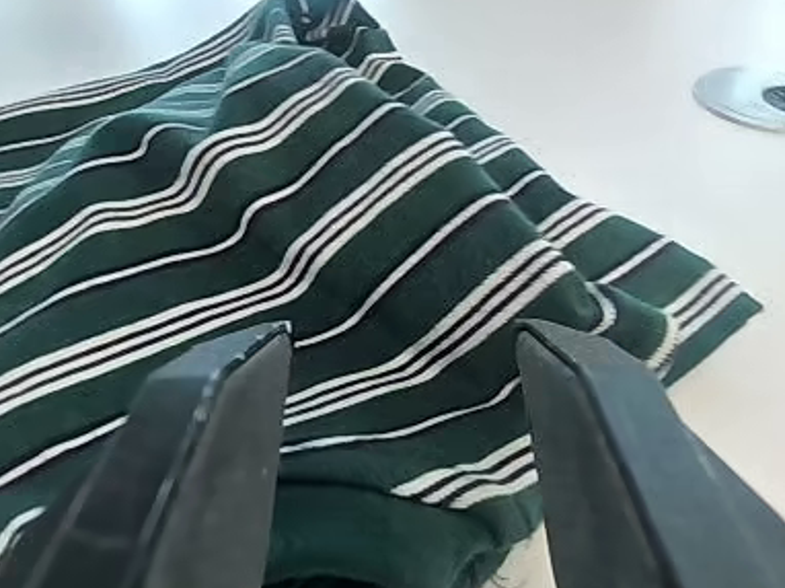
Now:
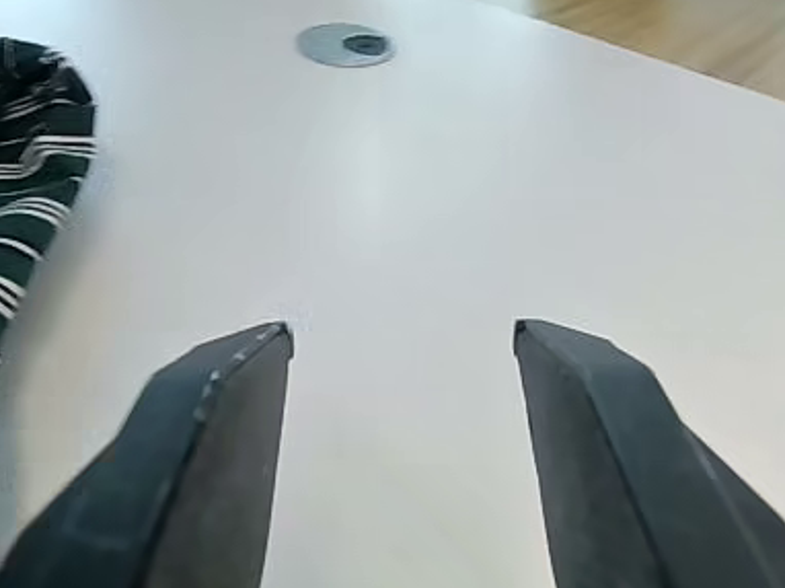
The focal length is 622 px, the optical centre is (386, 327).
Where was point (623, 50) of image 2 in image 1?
out of view
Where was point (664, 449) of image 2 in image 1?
on the gripper
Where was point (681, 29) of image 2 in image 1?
out of view
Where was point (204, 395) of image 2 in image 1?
on the gripper
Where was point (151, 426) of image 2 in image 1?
on the gripper
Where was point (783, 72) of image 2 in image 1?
out of view
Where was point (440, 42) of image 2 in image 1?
out of view
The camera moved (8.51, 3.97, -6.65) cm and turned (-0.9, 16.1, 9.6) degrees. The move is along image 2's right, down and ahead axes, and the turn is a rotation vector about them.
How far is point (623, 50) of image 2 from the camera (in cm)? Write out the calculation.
Same point in image 1: out of view, so can't triangulate
Estimated depth ≈ 40.1 cm
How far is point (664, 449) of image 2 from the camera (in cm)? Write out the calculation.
Same point in image 1: it moves with the camera, so can't triangulate
Estimated depth ≈ 6.3 cm
